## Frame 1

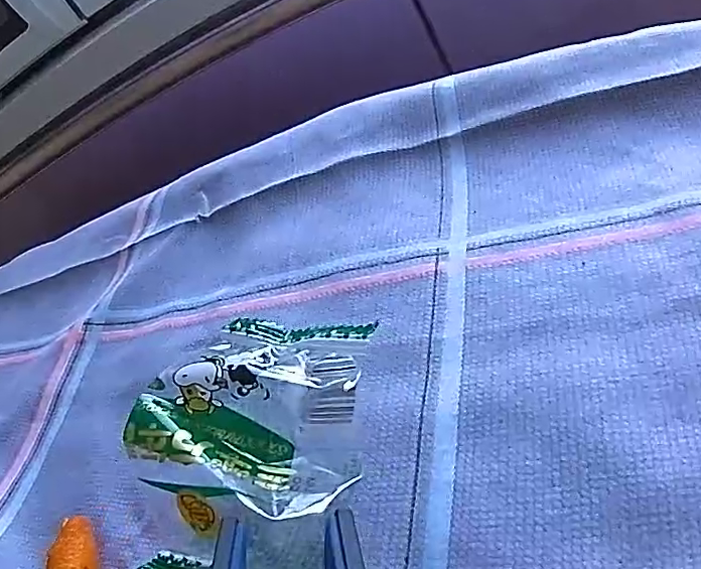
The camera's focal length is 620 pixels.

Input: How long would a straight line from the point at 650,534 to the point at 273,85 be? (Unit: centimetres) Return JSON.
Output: {"estimate_cm": 50.1}
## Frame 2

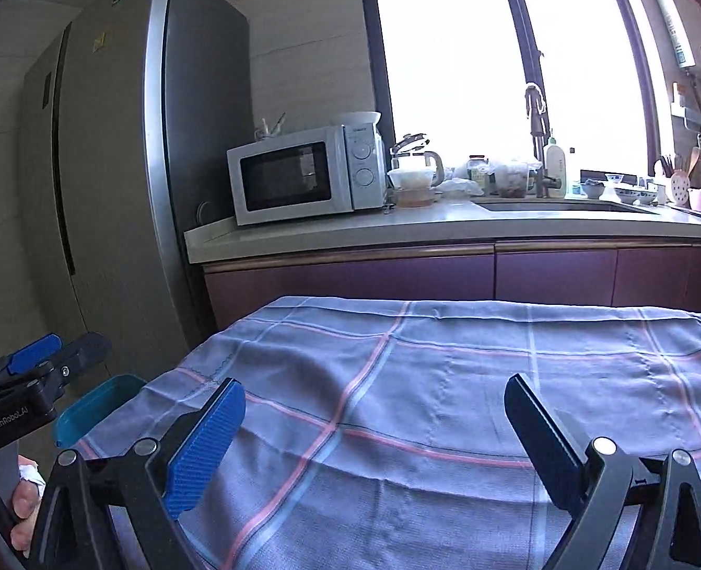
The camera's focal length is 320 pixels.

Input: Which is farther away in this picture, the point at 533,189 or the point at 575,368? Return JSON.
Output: {"estimate": "point at 533,189"}
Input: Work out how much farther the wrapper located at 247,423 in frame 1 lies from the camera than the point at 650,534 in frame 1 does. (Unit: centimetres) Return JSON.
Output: {"estimate_cm": 2.5}
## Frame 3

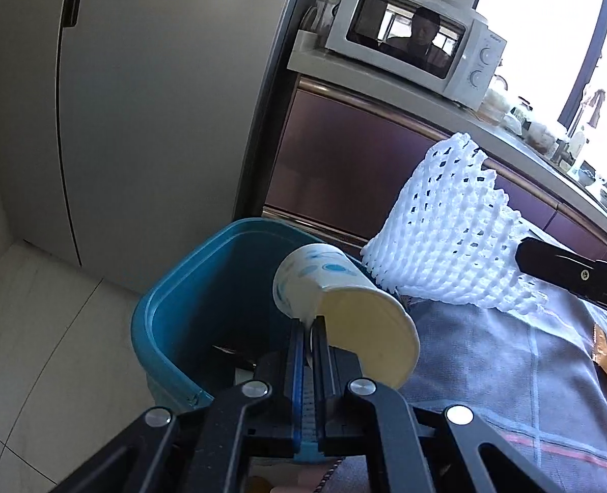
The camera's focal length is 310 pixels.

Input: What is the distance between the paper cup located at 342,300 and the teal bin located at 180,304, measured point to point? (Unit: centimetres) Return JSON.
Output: {"estimate_cm": 18.2}
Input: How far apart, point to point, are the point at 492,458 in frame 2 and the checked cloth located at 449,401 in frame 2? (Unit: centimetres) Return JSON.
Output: {"estimate_cm": 7.6}
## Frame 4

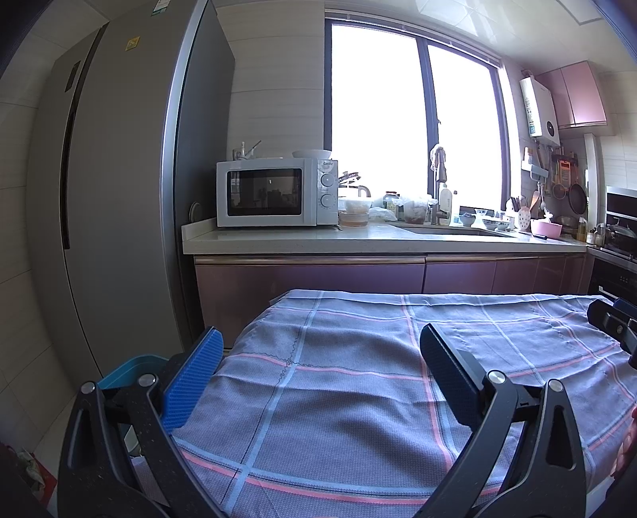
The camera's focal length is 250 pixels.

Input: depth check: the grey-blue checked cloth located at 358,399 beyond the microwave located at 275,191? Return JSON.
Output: {"estimate": false}
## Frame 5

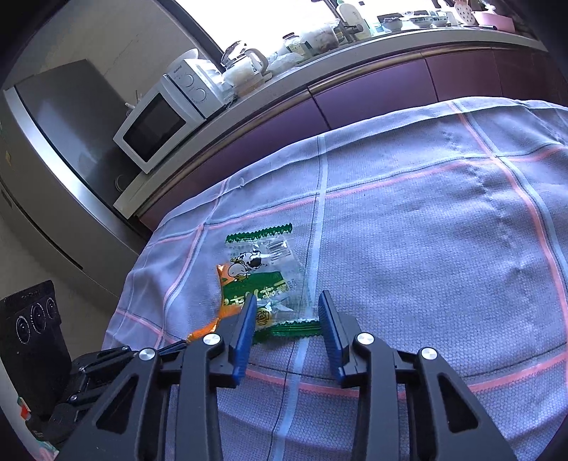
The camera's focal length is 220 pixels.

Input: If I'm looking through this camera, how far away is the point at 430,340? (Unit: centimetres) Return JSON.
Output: {"estimate_cm": 8.1}
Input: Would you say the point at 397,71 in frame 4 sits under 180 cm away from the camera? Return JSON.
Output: {"estimate": true}
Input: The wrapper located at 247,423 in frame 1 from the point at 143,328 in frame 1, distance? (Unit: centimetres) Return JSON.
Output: {"estimate_cm": 12.7}
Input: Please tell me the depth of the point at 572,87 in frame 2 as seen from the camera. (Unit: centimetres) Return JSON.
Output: {"estimate_cm": 98.4}
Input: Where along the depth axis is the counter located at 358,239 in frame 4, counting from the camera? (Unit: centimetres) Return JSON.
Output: {"estimate_cm": 70.0}
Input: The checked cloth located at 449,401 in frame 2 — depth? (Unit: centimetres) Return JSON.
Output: {"estimate_cm": 26.1}
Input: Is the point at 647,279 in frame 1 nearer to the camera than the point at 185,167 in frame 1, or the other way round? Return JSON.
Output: {"estimate": "point at 647,279 in frame 1"}
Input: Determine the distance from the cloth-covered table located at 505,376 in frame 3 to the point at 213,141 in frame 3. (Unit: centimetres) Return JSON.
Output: {"estimate_cm": 58.1}
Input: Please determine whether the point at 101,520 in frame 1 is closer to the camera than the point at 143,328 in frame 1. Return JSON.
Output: {"estimate": true}
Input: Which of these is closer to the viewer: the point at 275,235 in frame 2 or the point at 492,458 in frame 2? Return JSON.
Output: {"estimate": "point at 492,458 in frame 2"}
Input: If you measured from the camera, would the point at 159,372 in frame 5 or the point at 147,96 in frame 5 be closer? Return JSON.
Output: {"estimate": "point at 159,372 in frame 5"}
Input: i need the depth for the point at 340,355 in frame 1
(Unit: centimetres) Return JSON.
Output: {"estimate_cm": 14.0}
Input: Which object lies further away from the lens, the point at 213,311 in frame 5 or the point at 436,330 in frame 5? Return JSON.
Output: {"estimate": "point at 213,311 in frame 5"}
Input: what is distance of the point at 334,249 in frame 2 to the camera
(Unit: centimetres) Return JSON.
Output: {"estimate_cm": 71.1}
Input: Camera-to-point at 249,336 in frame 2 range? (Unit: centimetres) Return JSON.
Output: {"estimate_cm": 41.8}
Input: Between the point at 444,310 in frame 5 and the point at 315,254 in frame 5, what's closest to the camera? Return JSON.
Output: {"estimate": "point at 444,310 in frame 5"}
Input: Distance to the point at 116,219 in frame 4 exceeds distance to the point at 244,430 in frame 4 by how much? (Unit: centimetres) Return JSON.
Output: {"estimate_cm": 34.6}
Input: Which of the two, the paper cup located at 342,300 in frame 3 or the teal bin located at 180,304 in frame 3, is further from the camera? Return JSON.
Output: {"estimate": "teal bin"}
